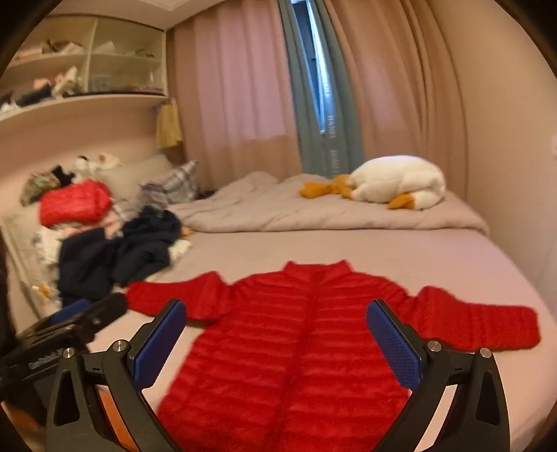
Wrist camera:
Given the spot at pixel 416,194 and the spot at pixel 311,319, the farther one from the lens is the spot at pixel 416,194.
From the camera's viewpoint, the closer of the spot at pixel 307,142 and the spot at pixel 123,235 is the spot at pixel 123,235.
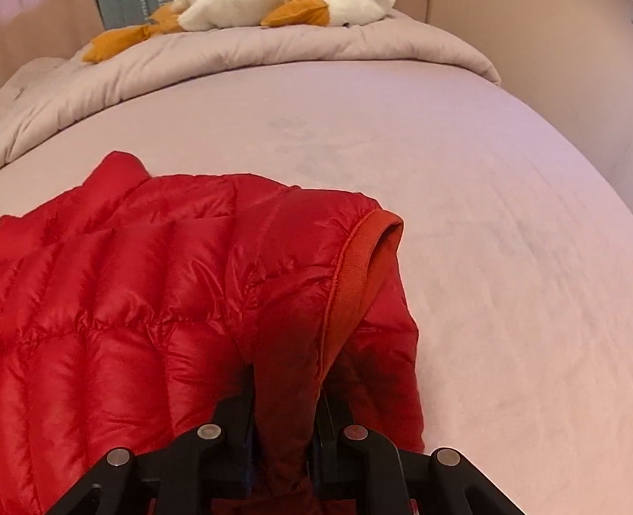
Given the spot at pixel 128,456 and the spot at pixel 544,270, the farther one from the lens is the spot at pixel 544,270.
From the camera's viewpoint, the closer of the spot at pixel 441,271 and the spot at pixel 525,424 is the spot at pixel 525,424.
